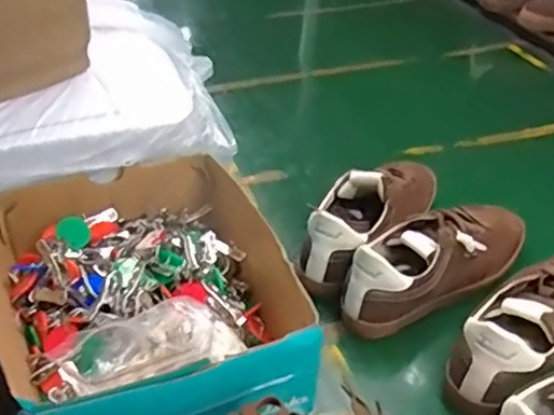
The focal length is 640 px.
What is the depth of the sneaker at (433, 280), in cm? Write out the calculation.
Edges: (340, 313), (523, 220)
Actual size across the line of sight ≈ 22.8 cm
Size in pixels = √((523 - 340)² + (313 - 220)²) = 205 px
Depth = focal length × actual size / size in pixels = 640 × 22.8 / 205 = 71.2 cm
